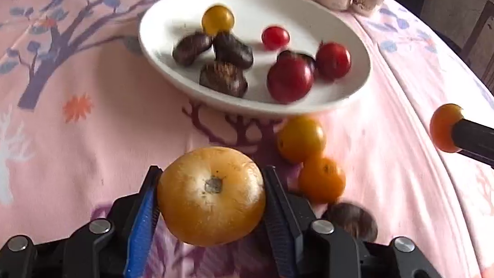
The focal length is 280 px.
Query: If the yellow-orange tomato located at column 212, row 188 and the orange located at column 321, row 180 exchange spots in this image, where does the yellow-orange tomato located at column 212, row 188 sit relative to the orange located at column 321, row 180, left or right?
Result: right
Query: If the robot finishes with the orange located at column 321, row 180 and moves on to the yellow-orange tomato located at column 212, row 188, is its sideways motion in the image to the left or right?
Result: left
